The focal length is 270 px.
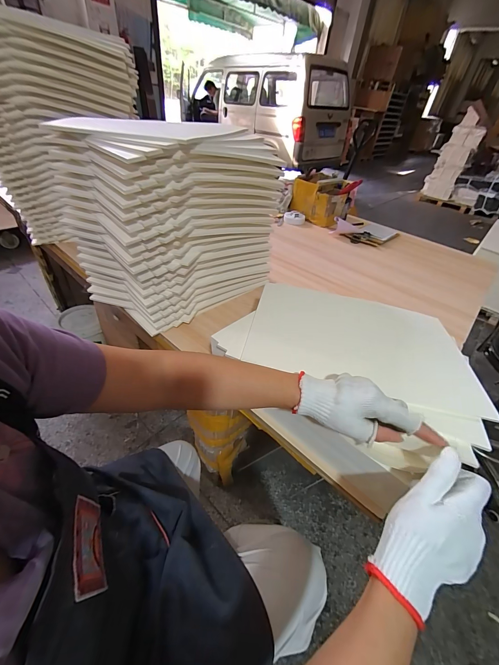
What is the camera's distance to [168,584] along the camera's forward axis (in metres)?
0.408

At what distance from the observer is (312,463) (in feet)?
1.443

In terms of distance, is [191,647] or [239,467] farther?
[239,467]

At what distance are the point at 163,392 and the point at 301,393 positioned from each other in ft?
0.591

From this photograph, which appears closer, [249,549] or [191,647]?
[191,647]

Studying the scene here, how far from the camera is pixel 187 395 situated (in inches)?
14.39

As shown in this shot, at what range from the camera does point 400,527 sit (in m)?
0.270

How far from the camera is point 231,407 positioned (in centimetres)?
38.1

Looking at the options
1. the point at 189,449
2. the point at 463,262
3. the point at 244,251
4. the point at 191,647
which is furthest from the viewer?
the point at 463,262

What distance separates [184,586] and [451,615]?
4.394ft

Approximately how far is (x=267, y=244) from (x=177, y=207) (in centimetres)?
31.4

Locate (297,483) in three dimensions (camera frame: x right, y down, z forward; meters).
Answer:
(0.222, 0.707, 1.282)

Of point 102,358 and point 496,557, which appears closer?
point 102,358

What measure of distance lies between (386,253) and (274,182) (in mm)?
718

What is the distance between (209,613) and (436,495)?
352 mm

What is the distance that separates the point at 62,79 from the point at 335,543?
5.825 feet

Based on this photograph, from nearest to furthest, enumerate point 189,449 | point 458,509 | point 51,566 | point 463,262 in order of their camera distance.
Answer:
point 51,566
point 458,509
point 189,449
point 463,262

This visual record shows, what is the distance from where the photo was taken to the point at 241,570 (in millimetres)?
431

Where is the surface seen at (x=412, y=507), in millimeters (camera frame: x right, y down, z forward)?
(163, 176, 276)

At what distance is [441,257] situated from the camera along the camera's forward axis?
3.803 ft

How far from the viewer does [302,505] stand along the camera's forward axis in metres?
1.223

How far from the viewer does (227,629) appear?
37.7cm

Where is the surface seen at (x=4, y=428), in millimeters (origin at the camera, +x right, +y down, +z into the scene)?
(-197, 77, 218)
